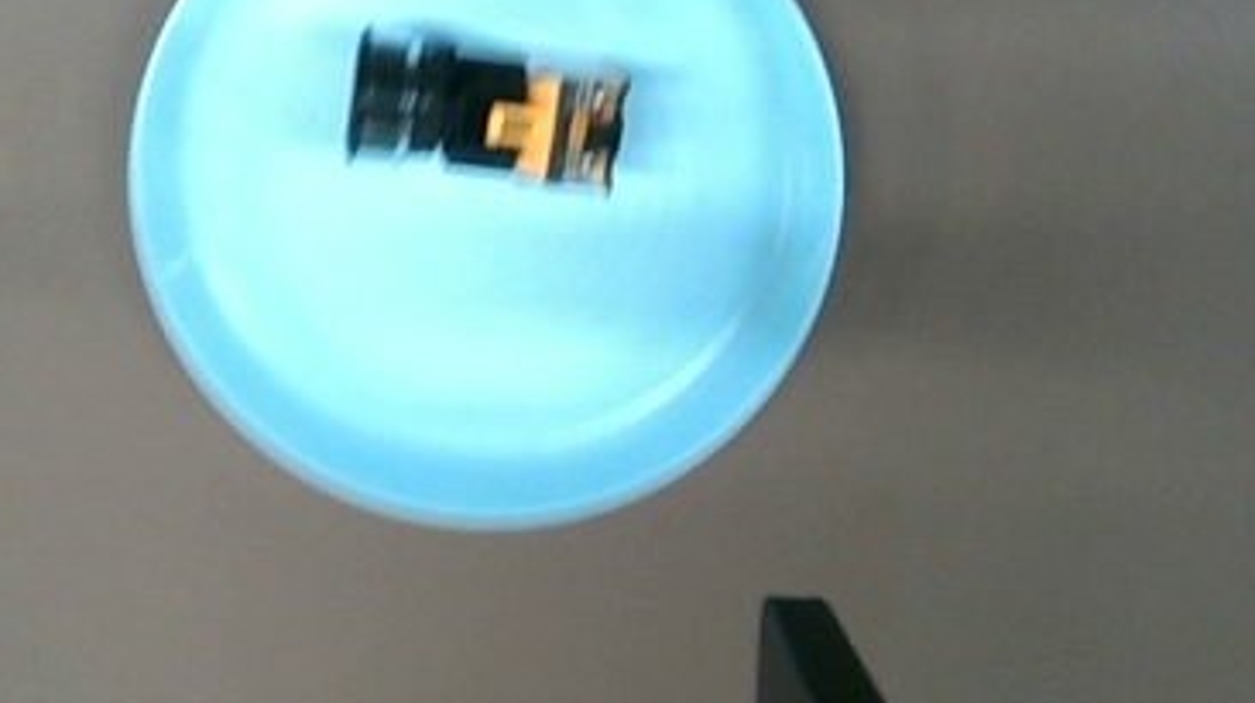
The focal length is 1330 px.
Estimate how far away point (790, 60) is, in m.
0.335
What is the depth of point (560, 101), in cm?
31.9
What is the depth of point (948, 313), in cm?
36.1
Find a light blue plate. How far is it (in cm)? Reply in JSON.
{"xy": [457, 348], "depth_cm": 36.7}
